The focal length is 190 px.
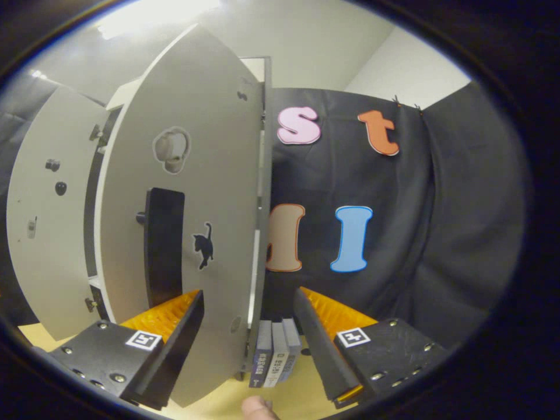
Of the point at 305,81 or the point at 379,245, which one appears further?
the point at 305,81

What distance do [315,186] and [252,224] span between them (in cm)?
49.3

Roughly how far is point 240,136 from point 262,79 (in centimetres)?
24.8

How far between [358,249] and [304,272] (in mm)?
254

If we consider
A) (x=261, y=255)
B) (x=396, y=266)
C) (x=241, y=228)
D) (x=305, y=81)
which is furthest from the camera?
(x=305, y=81)

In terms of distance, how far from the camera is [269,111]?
34.9 cm

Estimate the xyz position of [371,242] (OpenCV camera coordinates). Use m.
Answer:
(0.398, 0.153, 0.714)

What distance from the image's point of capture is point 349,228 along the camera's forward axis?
72.8 centimetres

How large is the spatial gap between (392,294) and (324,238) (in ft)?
1.647

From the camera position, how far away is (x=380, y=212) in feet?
2.347

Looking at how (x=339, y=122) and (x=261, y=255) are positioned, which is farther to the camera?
(x=339, y=122)

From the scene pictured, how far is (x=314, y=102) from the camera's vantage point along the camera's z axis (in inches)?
30.77

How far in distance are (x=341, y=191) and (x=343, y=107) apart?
1.643 ft

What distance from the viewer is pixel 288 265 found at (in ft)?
2.440

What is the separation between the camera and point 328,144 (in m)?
0.758

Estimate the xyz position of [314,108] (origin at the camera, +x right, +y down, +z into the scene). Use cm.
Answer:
(19.1, -55.8, 77.9)

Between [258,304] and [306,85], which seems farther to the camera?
[306,85]

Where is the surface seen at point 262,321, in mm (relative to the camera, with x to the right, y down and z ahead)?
(-36, 366, 447)

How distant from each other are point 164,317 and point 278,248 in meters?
0.674

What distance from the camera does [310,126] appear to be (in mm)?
771

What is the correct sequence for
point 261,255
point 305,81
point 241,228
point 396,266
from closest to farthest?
point 241,228
point 261,255
point 396,266
point 305,81

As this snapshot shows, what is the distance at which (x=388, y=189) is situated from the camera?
0.714m

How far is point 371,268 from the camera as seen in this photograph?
2.331 feet
